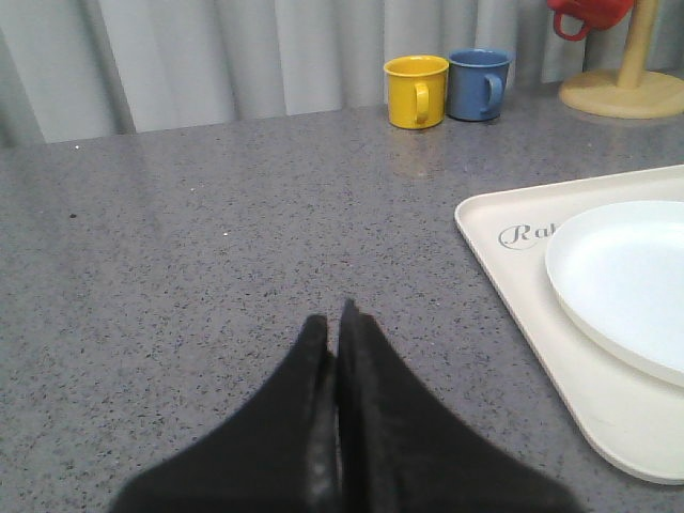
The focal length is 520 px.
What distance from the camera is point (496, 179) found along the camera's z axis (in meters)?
0.511

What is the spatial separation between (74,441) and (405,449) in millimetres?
291

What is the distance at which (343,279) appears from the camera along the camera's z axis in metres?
0.397

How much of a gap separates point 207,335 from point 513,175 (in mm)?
326

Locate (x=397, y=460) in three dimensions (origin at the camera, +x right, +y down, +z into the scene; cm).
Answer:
(0.7, 2.8, 6.5)

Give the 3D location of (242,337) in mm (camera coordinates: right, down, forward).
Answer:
(-68, 70, 354)

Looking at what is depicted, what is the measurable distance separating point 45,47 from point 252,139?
0.262 m

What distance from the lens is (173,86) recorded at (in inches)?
26.12

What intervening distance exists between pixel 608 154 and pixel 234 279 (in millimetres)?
395

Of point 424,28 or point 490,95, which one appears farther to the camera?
point 424,28

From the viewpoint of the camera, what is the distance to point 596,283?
365mm

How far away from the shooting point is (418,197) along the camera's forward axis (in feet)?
1.618

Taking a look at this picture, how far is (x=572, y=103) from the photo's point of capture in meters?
0.646

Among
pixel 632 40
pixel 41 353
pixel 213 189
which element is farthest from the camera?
pixel 632 40

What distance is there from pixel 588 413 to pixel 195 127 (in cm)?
57.5

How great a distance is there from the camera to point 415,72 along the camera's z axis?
0.643m

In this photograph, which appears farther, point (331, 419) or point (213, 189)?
point (213, 189)

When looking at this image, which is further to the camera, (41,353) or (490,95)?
(490,95)

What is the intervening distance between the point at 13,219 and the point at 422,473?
0.564 m

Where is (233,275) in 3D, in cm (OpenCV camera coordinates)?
(-8.6, 3.3, 41.3)

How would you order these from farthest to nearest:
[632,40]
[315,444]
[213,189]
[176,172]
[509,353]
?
[632,40], [176,172], [213,189], [509,353], [315,444]

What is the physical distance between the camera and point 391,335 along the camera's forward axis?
34.4 cm

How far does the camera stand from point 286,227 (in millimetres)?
466
